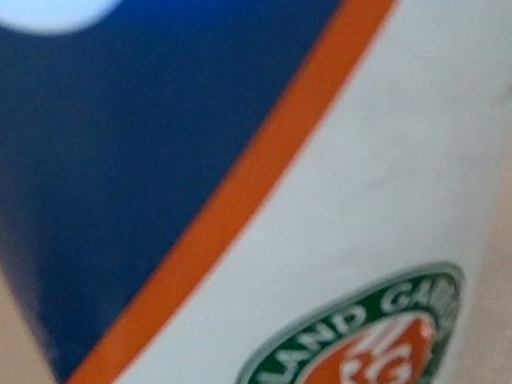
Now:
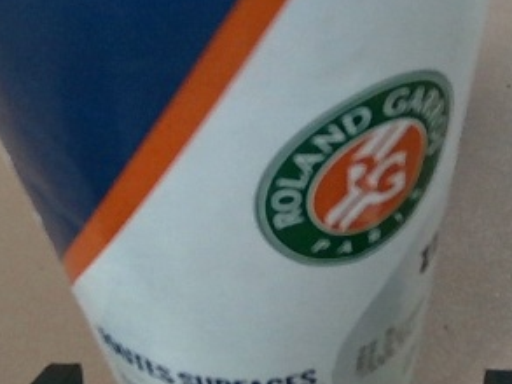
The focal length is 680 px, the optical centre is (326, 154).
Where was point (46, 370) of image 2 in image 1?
on the gripper
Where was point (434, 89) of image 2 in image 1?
moved
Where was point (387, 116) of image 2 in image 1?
moved
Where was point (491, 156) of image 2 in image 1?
out of view
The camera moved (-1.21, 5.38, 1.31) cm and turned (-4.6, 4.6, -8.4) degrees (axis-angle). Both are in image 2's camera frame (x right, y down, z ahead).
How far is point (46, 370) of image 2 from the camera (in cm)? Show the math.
Match in image 1: it moves with the camera, so can't triangulate
Estimated depth: about 14.3 cm
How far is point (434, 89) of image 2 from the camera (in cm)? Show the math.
Match in image 1: it moved, so can't triangulate
Estimated depth: about 8.7 cm
